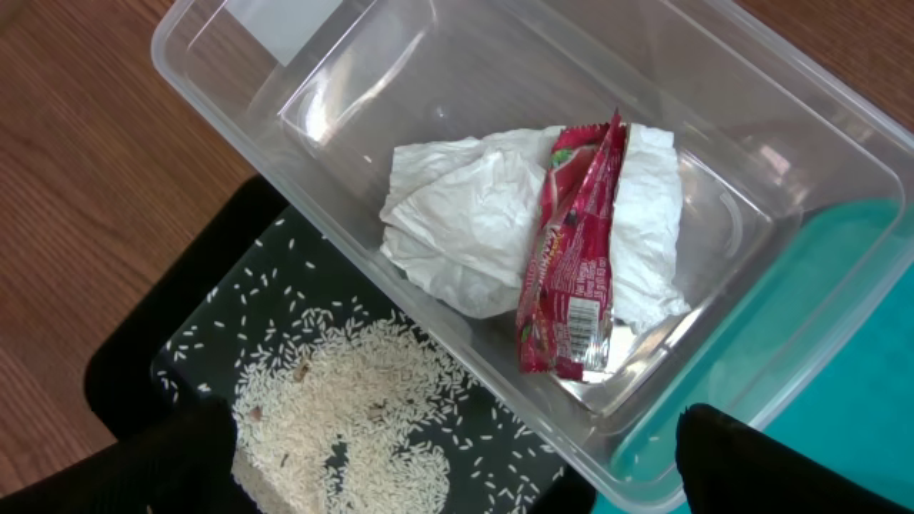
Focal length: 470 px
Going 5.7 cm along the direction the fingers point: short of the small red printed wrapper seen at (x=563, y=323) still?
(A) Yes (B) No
A
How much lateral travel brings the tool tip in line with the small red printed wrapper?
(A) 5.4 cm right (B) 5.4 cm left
A
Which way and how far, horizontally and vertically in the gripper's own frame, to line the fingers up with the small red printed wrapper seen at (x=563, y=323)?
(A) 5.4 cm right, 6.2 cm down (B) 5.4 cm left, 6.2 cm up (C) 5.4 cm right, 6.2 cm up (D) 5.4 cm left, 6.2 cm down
A
